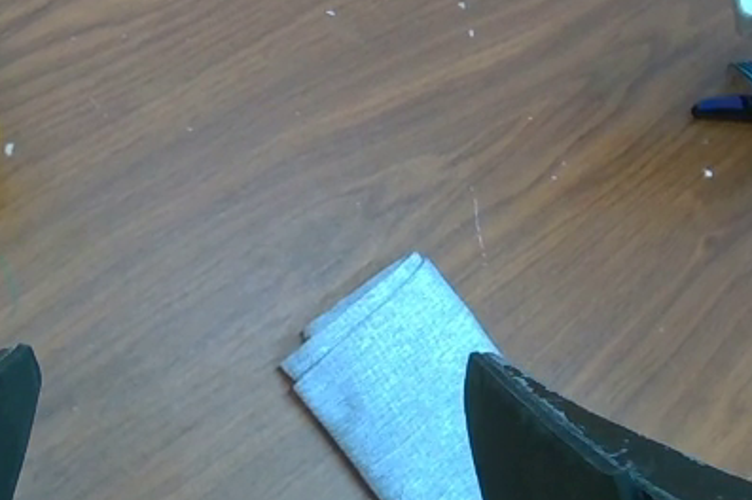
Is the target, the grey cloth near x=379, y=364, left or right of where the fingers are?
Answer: Right.
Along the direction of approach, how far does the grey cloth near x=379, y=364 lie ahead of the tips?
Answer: About 10.0 centimetres.
